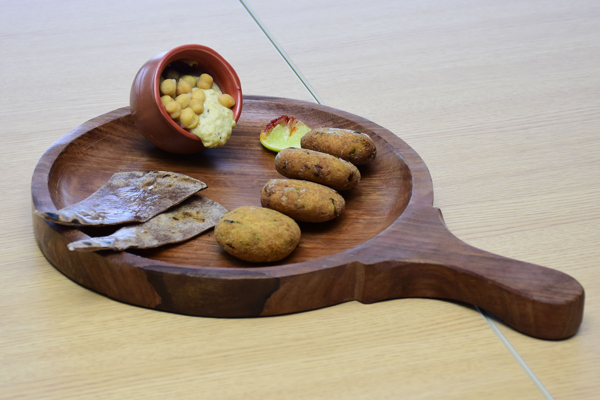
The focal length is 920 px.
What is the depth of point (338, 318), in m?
0.541
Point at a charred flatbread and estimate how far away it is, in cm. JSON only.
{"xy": [128, 198], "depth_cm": 61.4}
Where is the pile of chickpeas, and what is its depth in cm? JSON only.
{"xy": [187, 96], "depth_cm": 68.9}
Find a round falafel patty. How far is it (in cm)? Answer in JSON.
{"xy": [257, 234], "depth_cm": 55.7}
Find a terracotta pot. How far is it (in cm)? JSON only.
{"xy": [154, 107], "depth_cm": 66.8}
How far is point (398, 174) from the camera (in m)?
0.659
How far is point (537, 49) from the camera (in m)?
0.921
